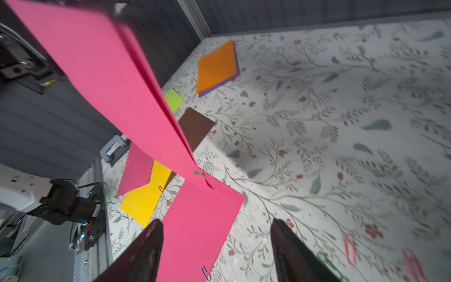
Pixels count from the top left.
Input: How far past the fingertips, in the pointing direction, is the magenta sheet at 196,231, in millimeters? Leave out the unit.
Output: 124
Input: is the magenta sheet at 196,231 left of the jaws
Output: yes
